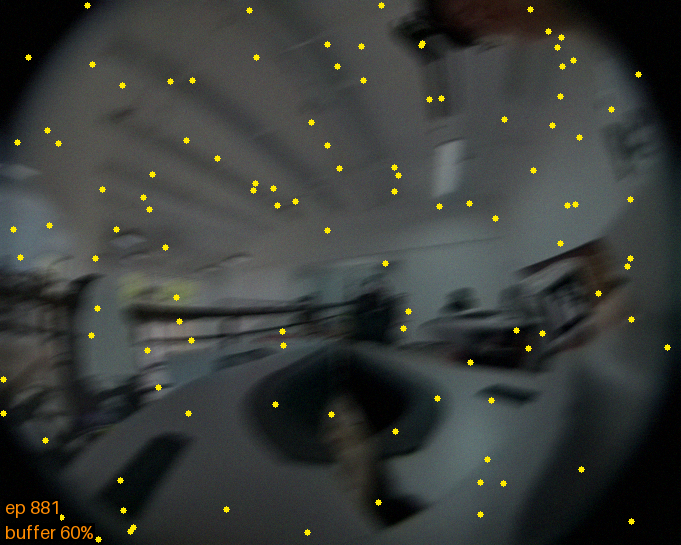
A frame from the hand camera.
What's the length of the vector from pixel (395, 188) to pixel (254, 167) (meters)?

That's roughly 3.20 metres.

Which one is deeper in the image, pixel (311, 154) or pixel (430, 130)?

Pixel (311, 154) is the more distant one.

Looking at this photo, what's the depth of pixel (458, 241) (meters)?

The camera is 3.33 metres from pixel (458, 241).

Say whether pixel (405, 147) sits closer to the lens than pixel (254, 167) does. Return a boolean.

True

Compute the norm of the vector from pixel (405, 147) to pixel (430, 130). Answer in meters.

approx 0.52 metres

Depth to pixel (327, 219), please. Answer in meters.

Roughly 5.05 metres from the viewpoint.

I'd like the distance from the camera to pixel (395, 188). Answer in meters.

It's roughly 3.49 metres from the lens.

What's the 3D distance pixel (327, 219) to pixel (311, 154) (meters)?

Just about 2.50 metres.

